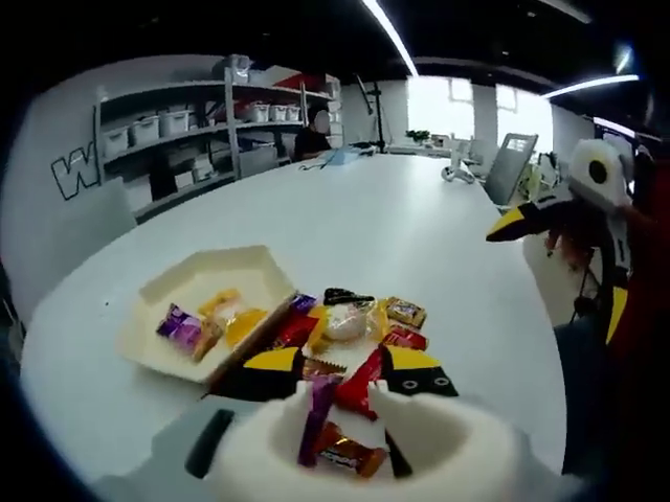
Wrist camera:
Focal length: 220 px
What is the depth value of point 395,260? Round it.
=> 28 cm
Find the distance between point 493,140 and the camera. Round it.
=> 378 cm
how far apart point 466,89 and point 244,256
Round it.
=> 590 cm
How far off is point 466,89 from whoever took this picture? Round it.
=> 348 cm
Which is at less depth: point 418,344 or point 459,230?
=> point 418,344
